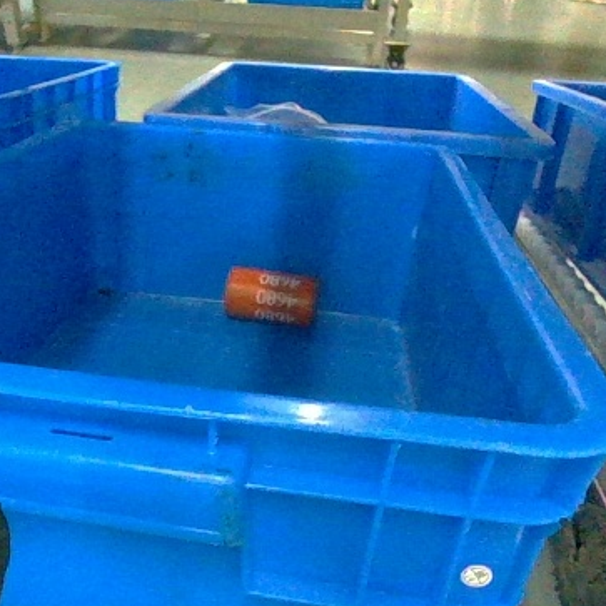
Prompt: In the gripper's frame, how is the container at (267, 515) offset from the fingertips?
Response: Right by 0.2 inches, down by 2.9 inches and forward by 3.3 inches

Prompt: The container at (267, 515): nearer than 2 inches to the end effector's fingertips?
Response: No

